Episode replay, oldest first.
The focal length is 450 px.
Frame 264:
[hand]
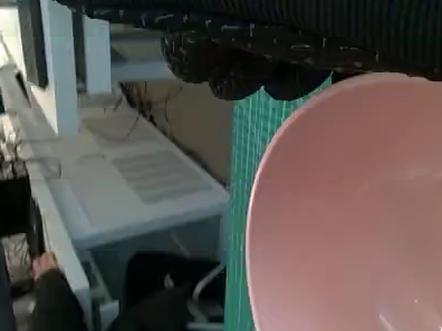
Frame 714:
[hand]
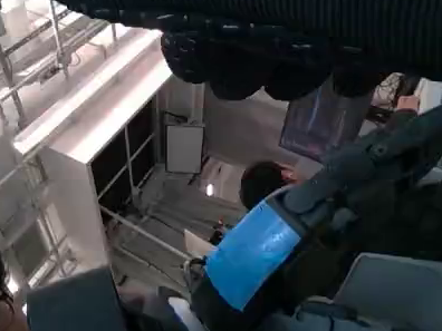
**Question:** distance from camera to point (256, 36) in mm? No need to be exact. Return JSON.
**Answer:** {"result_mm": 79}

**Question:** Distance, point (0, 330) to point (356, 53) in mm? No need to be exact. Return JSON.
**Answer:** {"result_mm": 659}

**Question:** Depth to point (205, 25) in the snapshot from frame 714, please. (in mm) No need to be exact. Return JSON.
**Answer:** {"result_mm": 82}

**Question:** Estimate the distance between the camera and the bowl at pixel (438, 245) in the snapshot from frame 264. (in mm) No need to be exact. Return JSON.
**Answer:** {"result_mm": 148}

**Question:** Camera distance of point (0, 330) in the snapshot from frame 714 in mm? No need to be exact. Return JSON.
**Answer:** {"result_mm": 606}

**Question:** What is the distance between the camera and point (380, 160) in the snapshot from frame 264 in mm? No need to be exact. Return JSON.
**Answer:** {"result_mm": 145}

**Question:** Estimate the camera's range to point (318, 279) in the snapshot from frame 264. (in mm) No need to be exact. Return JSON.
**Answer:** {"result_mm": 166}

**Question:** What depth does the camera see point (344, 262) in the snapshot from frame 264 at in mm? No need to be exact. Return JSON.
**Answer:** {"result_mm": 164}

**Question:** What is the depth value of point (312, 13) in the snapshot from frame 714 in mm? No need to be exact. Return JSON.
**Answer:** {"result_mm": 73}

